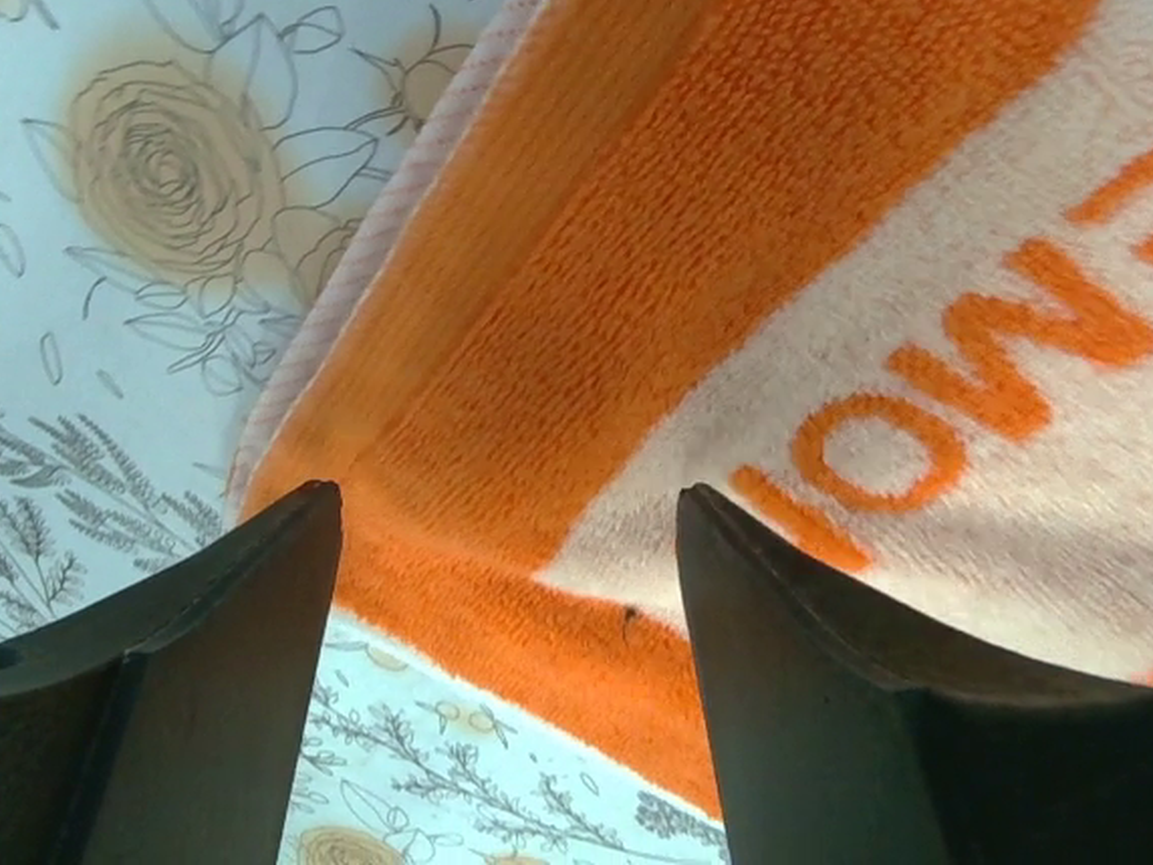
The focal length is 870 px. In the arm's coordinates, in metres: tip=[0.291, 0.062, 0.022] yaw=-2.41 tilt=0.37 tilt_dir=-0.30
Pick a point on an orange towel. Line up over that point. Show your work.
Orange towel: pixel (883, 249)
Spot straight below the gripper: (521, 461)
Offset right in the picture ≈ 0.055 m
Offset up in the picture ≈ 0.045 m
Picture right, in the arm's axes = (cos(yaw), sin(yaw)) = (cos(-2.41), sin(-2.41)) = (-0.744, -0.668)
Picture up, in the arm's axes = (-sin(yaw), cos(yaw)) = (0.668, -0.744)
Move = offset right · picture right + offset up · picture up = 0.055 · (-0.744, -0.668) + 0.045 · (0.668, -0.744) = (-0.011, -0.070) m
Target = tip + move = (0.291, 0.062) + (-0.011, -0.070) = (0.280, -0.008) m
Distance to move = √((-0.011)² + (-0.070)²) = 0.071 m
Lined up to begin with (within 0.02 m)? 0.071 ≥ 0.02, so no
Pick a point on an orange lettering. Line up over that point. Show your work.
Orange lettering: pixel (1097, 331)
Spot straight below the gripper: (521, 461)
Offset right in the picture ≈ 0.087 m
Offset up in the picture ≈ 0.036 m
Picture right, in the arm's axes = (cos(yaw), sin(yaw)) = (cos(-2.41), sin(-2.41)) = (-0.744, -0.668)
Picture up, in the arm's axes = (-sin(yaw), cos(yaw)) = (0.668, -0.744)
Move = offset right · picture right + offset up · picture up = 0.087 · (-0.744, -0.668) + 0.036 · (0.668, -0.744) = (-0.041, -0.085) m
Target = tip + move = (0.291, 0.062) + (-0.041, -0.085) = (0.250, -0.023) m
Distance to move = √((-0.041)² + (-0.085)²) = 0.094 m
Lined up to begin with (within 0.02 m)? 0.094 ≥ 0.02, so no
